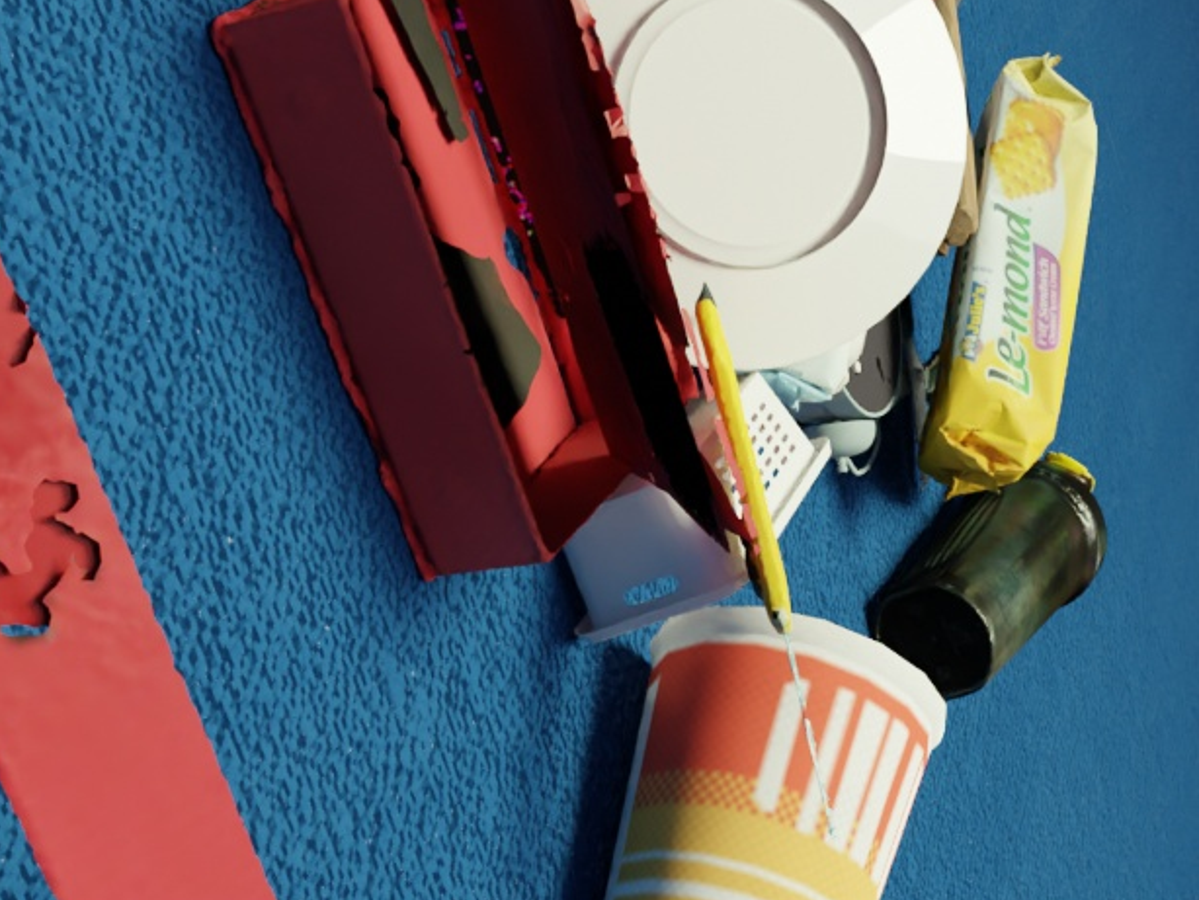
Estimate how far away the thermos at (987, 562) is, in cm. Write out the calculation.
Opposite edges: (901, 656), (1091, 475)
True span parallel to the image plane ≈ 15.6 cm
Span in the image = sqrt((1091 - 901)^2 + (656 - 475)^2) = 262 px
Focal length ≈ 1790 px
Distance = focal length * true span / span in the image = 1790 * 15.6 / 262 = 106.6 cm
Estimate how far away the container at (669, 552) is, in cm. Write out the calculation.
Opposite edges: (792, 414), (584, 641)
True span parallel to the image plane ≈ 12.6 cm
Span in the image = sqrt((792 - 584)^2 + (641 - 414)^2) = 308 px
Distance = focal length * true span / span in the image = 1790 * 12.6 / 308 = 73.2 cm
